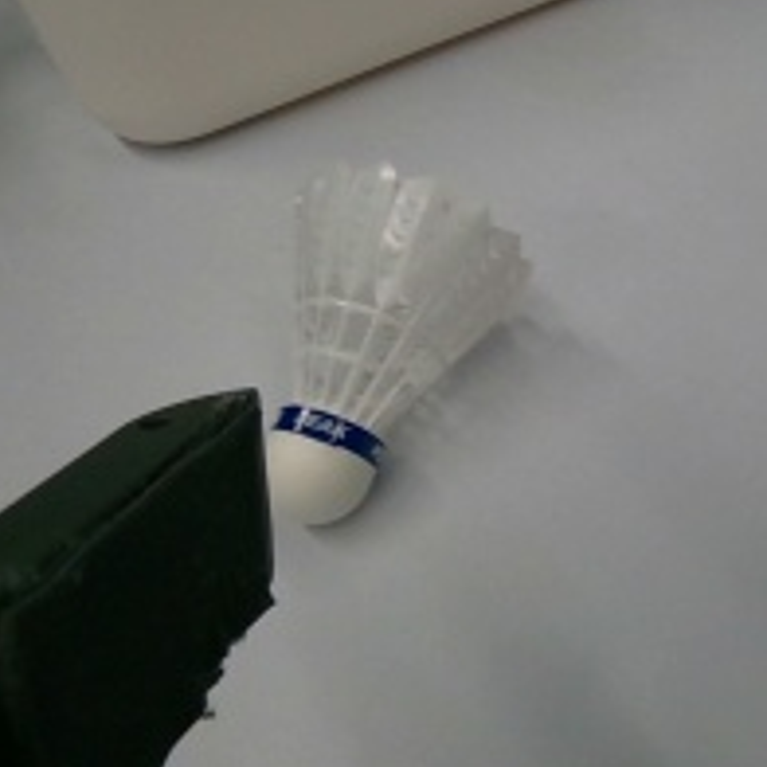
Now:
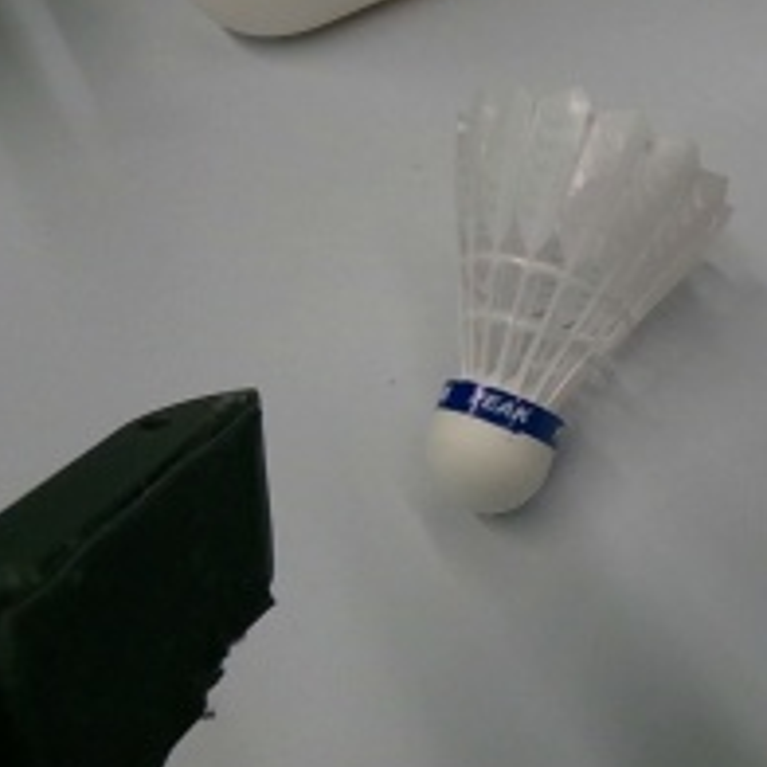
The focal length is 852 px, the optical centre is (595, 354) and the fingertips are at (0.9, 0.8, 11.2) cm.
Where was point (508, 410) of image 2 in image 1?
[328, 427]
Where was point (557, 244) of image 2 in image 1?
[370, 288]
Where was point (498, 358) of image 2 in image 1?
[323, 385]
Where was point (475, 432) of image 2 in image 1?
[301, 448]
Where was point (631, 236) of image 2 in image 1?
[435, 282]
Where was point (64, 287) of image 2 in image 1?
out of view
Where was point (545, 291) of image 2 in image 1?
[362, 328]
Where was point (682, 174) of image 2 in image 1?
[477, 230]
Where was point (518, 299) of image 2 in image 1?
[339, 335]
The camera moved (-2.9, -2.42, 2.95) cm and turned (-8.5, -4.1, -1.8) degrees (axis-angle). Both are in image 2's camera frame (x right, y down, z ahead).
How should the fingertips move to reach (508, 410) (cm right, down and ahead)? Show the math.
In image 1: (328, 427)
Lens distortion: small
Without the rotation = (328, 427) rotated by (8.5, 4.1, 1.8) degrees = (394, 293)
Shift in y = 293 - 410 = -117 px
Pixels from centre = 293 - 354 = -61 px
Depth = (focal length · move down - pixels from centre · move ahead) / shift = (852 · (-2.42) - (-61) · 2.95) / (-117) = (-2061.84 - (-179.95)) / (-117) = -1881.89 / (-117) = 16.1 cm
Right of the camera = (x - centre x) · depth / focal length = (508 - 595) · 16.1 / 852 = -1.6 cm
Down from the camera = (y - centre y) · depth / focal length = (410 - 354) · 16.1 / 852 = 1.1 cm
Offset = (right, down, depth) - fingertips = (-1.6, 1.1, 16.1) - (0.9, 0.8, 11.2) = (-2.5, 0.3, 4.9) cm
Would the fingertips close on that exact spot? no
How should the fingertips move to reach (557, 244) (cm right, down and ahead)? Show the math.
In image 1: (370, 288)
Lens distortion: small
Without the rotation = (370, 288) rotated by (8.5, 4.1, 1.8) degrees = (434, 154)
Shift in x = 434 - 557 = -123 px
Pixels from centre = 434 - 595 = -161 px
Depth = (focal length · move right - pixels from centre · move ahead) / shift = (852 · (-2.9) - (-161) · 2.95) / (-123) = (-2470.8 - (-474.95)) / (-123) = -1995.85 / (-123) = 16.2 cm
Right of the camera = (x - centre x) · depth / focal length = (557 - 595) · 16.2 / 852 = -0.7 cm
Down from the camera = (y - centre y) · depth / focal length = (244 - 354) · 16.2 / 852 = -2.1 cm
Offset = (right, down, depth) - fingertips = (-0.7, -2.1, 16.2) - (0.9, 0.8, 11.2) = (-1.6, -2.9, 5.0) cm
Would the fingertips close on that exact spot? no
